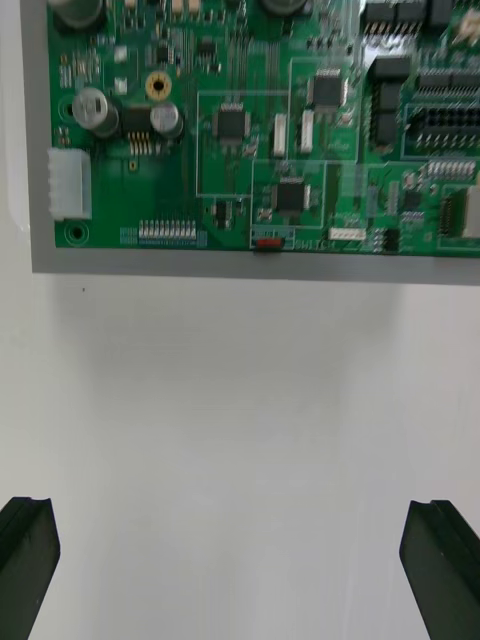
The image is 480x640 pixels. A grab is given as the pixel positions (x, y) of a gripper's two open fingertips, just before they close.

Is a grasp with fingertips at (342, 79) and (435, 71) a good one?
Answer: Yes

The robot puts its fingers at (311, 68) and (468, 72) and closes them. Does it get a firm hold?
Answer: Yes

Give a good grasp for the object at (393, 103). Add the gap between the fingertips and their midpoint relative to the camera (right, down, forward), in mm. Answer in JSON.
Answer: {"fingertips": [[349, 79], [429, 72]], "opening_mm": 27, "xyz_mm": [53, -84, 134]}

